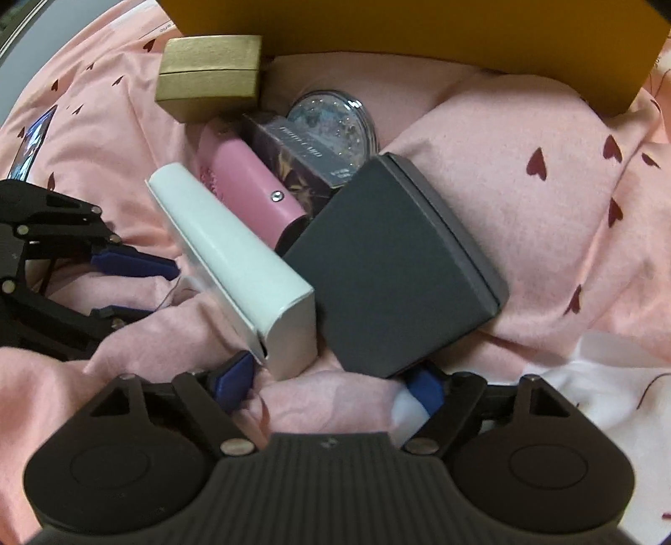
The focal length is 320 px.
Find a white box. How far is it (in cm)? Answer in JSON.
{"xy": [235, 251], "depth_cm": 12.8}
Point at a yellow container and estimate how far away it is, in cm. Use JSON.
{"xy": [419, 29], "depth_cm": 11.8}
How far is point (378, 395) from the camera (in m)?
0.108
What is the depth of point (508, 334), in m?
0.109
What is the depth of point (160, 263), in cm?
17.3
